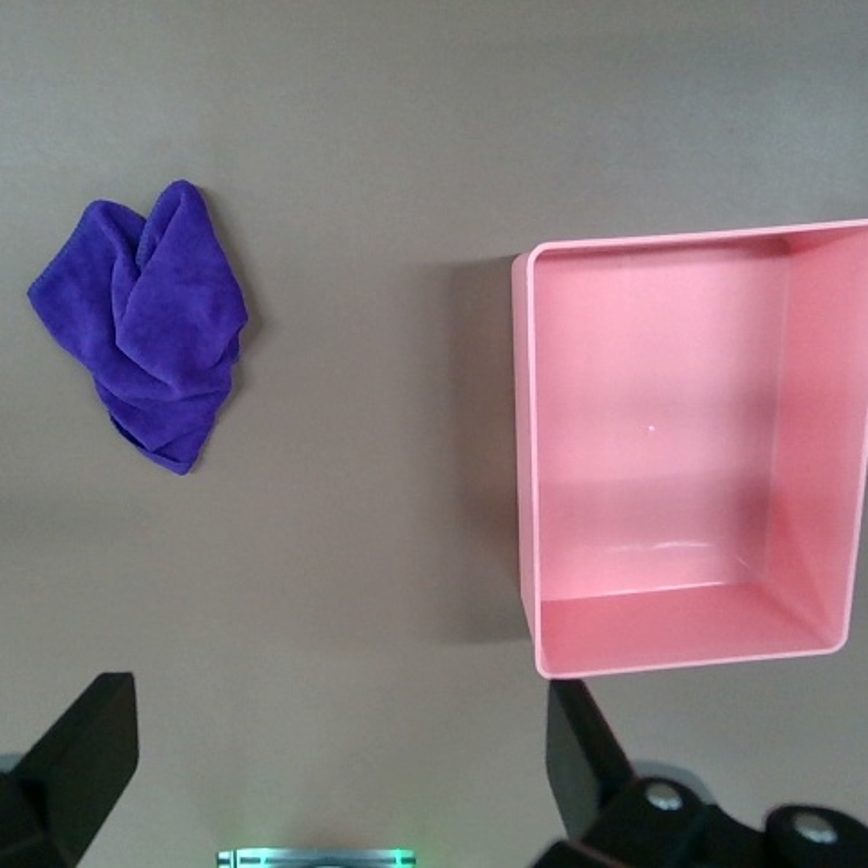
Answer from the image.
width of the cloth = 13.3 centimetres
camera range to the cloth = 49.8 centimetres
